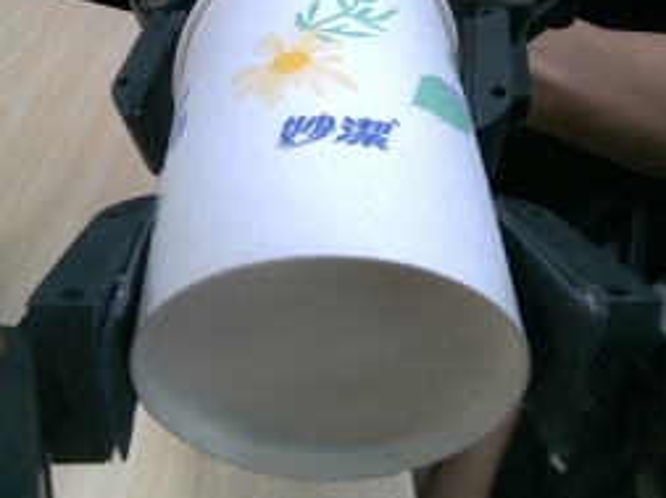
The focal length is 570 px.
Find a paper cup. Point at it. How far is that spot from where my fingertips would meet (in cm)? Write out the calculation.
Where the fingertips would meet: at (312, 238), depth ≈ 11.4 cm
Paper cup: at (330, 354), depth ≈ 6.8 cm
Forward = object depth - fingertip depth = 6.8 - 11.4 = -4.6 cm
Right of the fingertips ≈ -0.2 cm
Down from the fingertips ≈ 1.1 cm
Distance = sqrt(forward^2 + right^2 + down^2) = sqrt((-4.6)^2 + (-0.2)^2 + 1.1^2) = 4.7 cm
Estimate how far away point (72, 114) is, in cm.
36.3
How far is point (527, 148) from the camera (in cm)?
36.6
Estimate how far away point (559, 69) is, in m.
0.292
